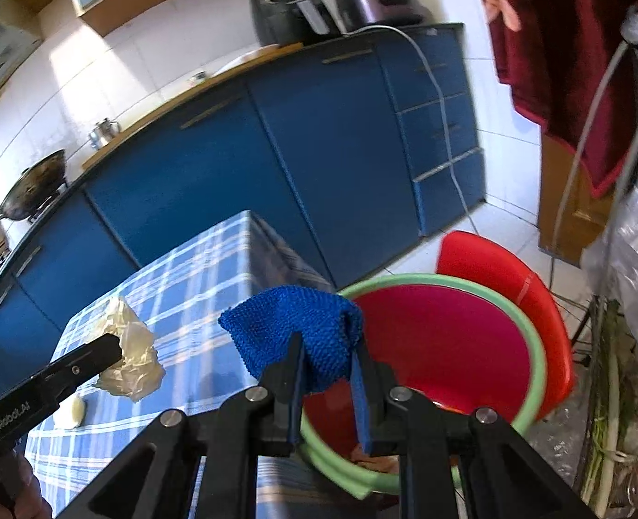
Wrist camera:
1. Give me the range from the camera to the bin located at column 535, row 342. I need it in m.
0.192
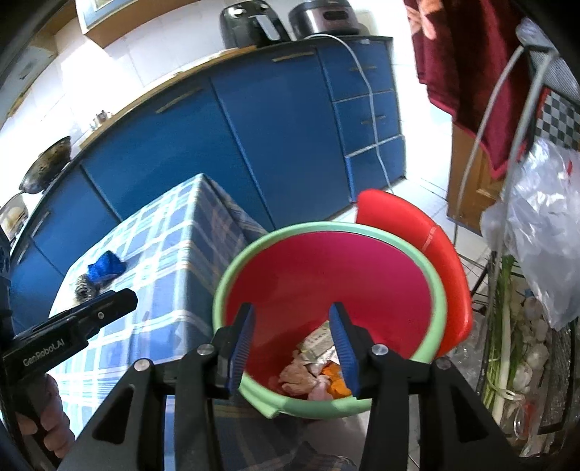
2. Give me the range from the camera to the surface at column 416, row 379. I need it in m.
0.061
